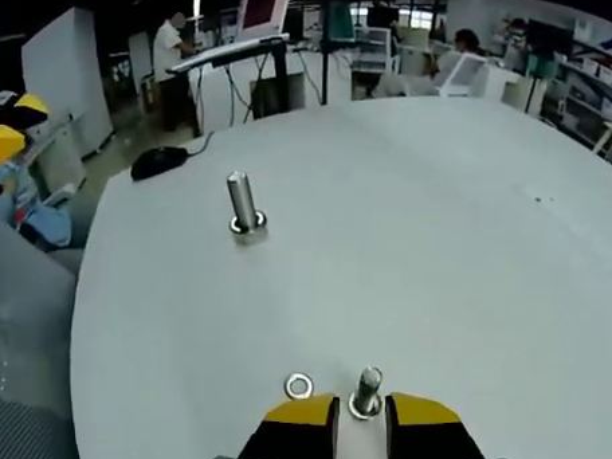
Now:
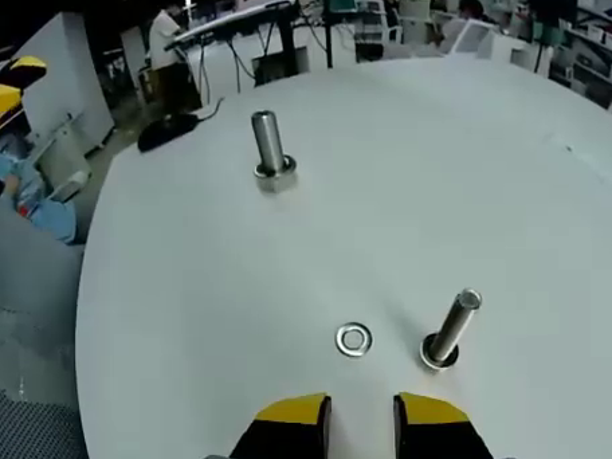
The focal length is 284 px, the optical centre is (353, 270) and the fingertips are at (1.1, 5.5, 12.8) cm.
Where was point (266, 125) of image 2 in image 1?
[240, 187]
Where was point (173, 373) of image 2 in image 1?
[157, 398]
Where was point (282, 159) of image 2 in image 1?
[254, 217]
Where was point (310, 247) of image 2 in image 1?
[272, 302]
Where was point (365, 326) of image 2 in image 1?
[309, 377]
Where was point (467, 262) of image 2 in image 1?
[424, 317]
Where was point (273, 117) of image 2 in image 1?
[246, 181]
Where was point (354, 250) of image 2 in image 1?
[309, 308]
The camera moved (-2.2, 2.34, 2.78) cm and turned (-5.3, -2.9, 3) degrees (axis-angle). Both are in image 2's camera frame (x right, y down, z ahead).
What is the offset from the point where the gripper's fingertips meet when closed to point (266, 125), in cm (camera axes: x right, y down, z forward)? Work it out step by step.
Match in image 1: (240, 187)
Lens distortion: too large to triangulate
Depth by eye ≈ 18.6 cm
Right of the camera ≈ -6.5 cm
Down from the camera ≈ -10.9 cm
Offset = (right, down, depth) − fingertips = (-6.5, -10.9, 18.6) − (1.1, 5.5, 12.8) = (-7.6, -16.4, 5.8) cm
Would the fingertips close on that exact spot? no
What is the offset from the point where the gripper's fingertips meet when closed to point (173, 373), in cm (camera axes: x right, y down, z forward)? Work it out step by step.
Match in image 1: (157, 398)
Lens distortion: too large to triangulate
Depth by eye ≈ 13.4 cm
Right of the camera ≈ -10.6 cm
Down from the camera ≈ 6.1 cm
Offset = (right, down, depth) − fingertips = (-10.6, 6.1, 13.4) − (1.1, 5.5, 12.8) = (-11.7, 0.6, 0.6) cm
Would the fingertips close on that exact spot? no
